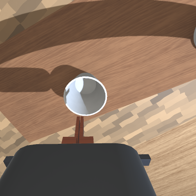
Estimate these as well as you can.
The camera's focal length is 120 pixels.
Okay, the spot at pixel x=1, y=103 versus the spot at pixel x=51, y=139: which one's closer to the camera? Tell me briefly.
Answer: The spot at pixel x=1, y=103, it seems.
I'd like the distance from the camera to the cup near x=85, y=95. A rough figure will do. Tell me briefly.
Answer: Roughly 304 millimeters.
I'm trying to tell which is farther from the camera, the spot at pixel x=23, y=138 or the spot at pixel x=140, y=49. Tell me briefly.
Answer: The more distant is the spot at pixel x=23, y=138.
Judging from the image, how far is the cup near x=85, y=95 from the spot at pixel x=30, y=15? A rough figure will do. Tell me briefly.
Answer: Roughly 204 millimeters.
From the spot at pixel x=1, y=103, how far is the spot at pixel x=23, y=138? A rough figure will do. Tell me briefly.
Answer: Straight line: 131 millimeters.
